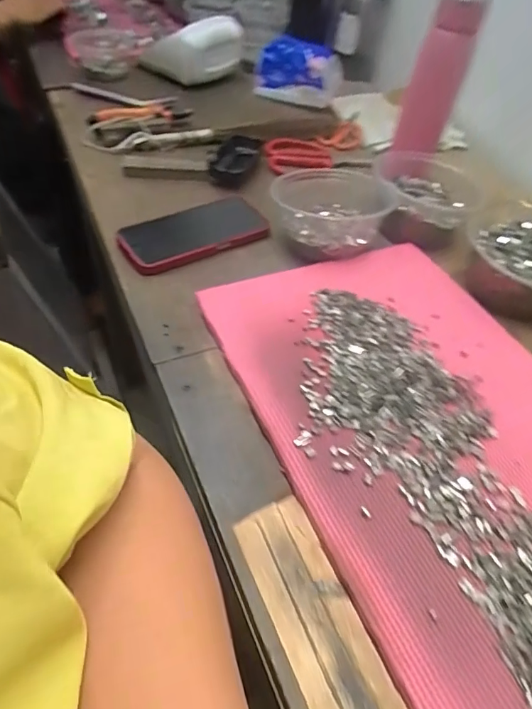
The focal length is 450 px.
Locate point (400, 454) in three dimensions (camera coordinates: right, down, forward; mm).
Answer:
(102, 76, 343)

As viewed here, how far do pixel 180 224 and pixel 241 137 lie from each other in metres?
0.220

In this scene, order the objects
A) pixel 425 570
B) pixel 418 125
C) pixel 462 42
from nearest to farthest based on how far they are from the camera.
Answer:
pixel 425 570
pixel 462 42
pixel 418 125

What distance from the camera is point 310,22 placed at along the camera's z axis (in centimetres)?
89.8

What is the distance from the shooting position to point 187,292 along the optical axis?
45.7cm

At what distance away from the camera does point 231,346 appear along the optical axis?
0.407 metres

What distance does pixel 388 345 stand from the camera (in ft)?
1.327

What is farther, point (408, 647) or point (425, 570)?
point (425, 570)

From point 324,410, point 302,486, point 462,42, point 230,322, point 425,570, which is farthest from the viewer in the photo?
point 462,42

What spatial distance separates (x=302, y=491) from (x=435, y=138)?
543mm

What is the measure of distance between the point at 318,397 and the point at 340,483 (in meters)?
0.074

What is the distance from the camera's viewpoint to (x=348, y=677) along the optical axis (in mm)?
262

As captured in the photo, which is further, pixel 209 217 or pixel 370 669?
pixel 209 217

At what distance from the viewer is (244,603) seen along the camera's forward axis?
28.6cm

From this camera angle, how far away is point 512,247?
1.673 feet

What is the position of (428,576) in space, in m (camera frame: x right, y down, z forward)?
(0.104, 0.142, 0.288)

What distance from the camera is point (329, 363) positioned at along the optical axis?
0.397m

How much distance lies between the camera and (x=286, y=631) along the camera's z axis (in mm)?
274

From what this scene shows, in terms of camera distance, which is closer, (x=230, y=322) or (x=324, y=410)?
(x=324, y=410)

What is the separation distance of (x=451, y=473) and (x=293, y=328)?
0.593 ft

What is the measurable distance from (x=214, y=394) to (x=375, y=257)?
26.2 centimetres

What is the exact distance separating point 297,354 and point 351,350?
48mm

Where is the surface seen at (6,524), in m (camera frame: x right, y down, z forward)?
(-0.082, 0.054, 0.142)
